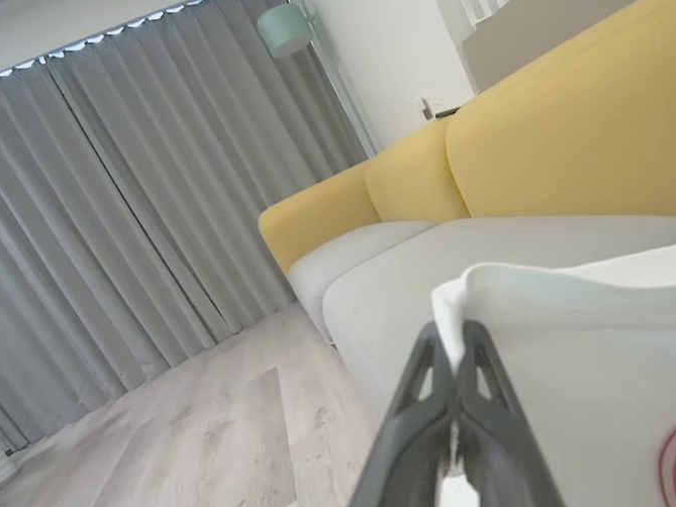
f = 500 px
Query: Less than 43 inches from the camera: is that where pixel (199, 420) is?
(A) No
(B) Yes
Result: A
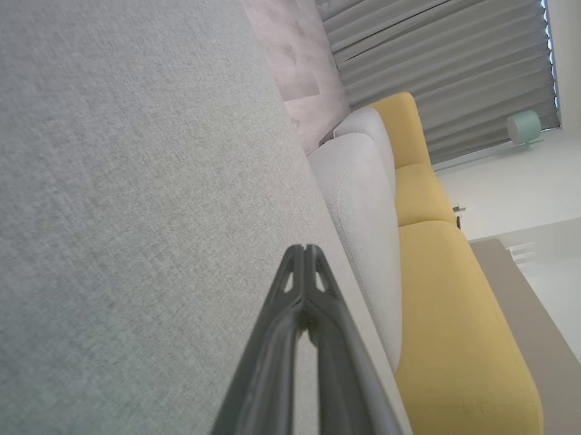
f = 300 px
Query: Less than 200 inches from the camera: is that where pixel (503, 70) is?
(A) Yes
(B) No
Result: A
